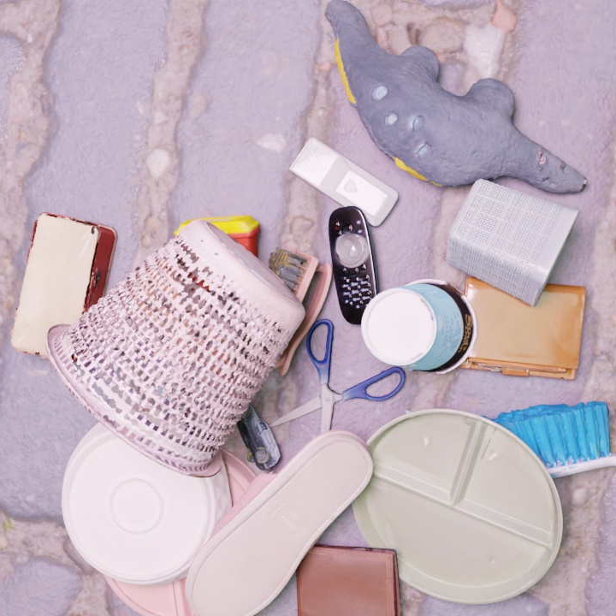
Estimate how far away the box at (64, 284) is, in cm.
92.8
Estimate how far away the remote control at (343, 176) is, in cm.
90.6
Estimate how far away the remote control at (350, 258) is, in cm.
90.3
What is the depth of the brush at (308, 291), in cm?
90.2
